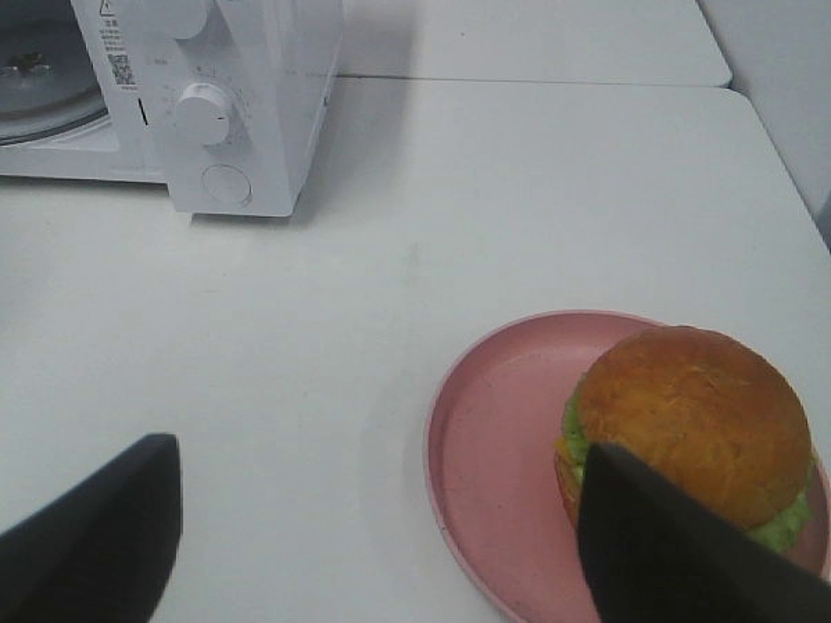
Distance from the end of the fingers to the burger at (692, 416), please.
7.8 inches

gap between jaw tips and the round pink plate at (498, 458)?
10.9 inches

